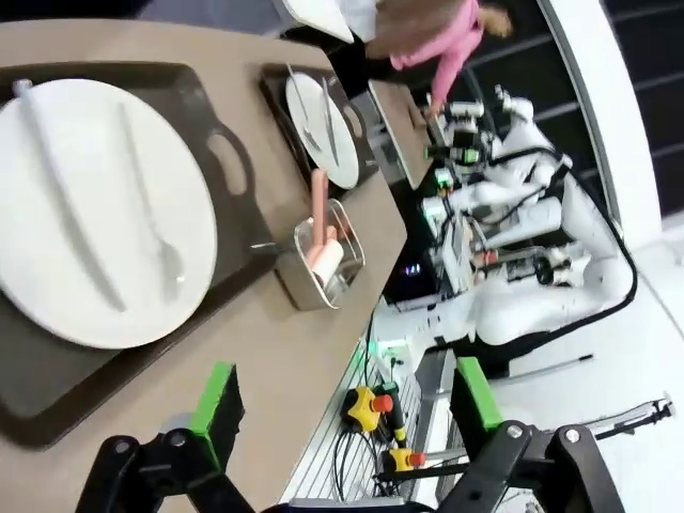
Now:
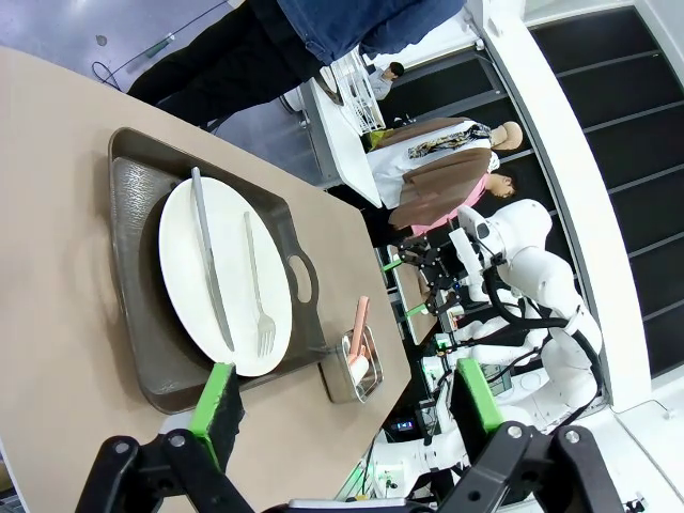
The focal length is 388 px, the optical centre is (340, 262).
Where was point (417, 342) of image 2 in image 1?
[414, 185]
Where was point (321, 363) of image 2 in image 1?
[277, 269]
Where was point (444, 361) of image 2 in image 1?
[445, 203]
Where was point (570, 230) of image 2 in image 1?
[570, 57]
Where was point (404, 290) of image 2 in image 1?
[393, 126]
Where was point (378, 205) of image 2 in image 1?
[350, 40]
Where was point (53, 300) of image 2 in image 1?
out of view
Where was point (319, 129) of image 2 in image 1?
out of view
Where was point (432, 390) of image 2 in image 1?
[436, 235]
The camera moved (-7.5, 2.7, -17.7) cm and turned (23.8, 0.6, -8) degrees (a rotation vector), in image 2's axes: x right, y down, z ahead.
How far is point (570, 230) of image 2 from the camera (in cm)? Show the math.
In image 1: (570, 57)
Lens distortion: too large to triangulate
Depth ≈ 417.2 cm
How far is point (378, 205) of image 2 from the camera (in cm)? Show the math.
In image 1: (350, 40)
Lens distortion: too large to triangulate
Depth ≈ 176.8 cm
